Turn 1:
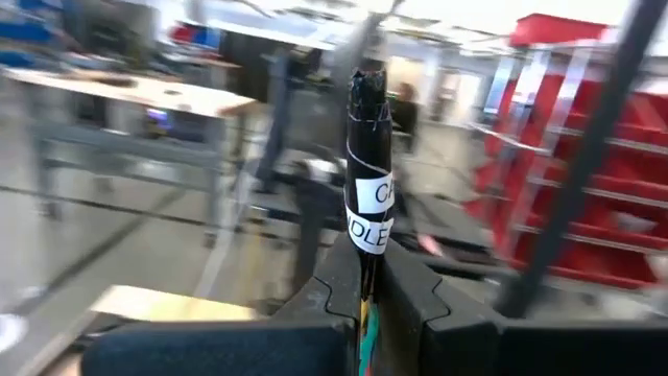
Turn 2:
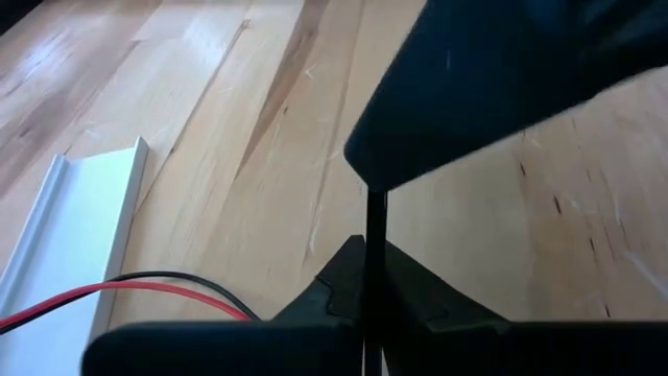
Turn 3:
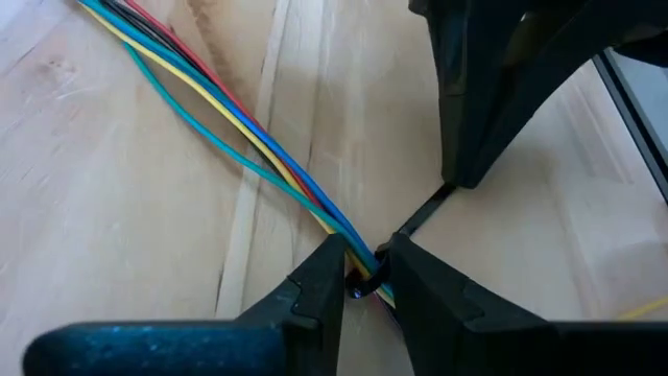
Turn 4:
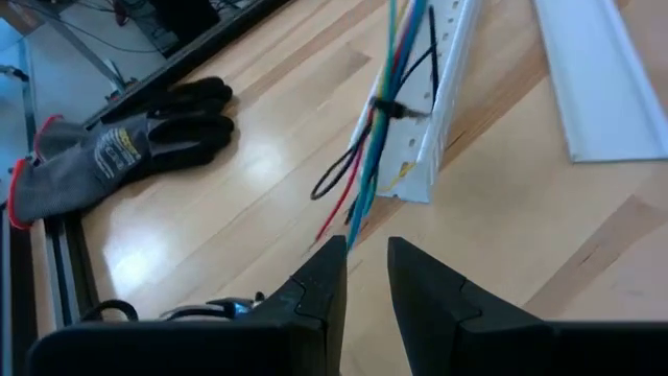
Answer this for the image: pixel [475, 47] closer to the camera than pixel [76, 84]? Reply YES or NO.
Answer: YES
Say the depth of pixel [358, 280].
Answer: 0.22 metres
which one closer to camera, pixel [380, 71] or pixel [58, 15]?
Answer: Pixel [380, 71]
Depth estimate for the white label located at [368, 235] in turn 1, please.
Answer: 0.09 metres
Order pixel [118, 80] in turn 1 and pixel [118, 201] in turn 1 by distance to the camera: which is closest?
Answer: Pixel [118, 80] in turn 1
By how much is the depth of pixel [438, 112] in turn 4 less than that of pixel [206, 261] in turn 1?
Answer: 2.04 metres
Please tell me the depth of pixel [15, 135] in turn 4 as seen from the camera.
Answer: 2.60 metres
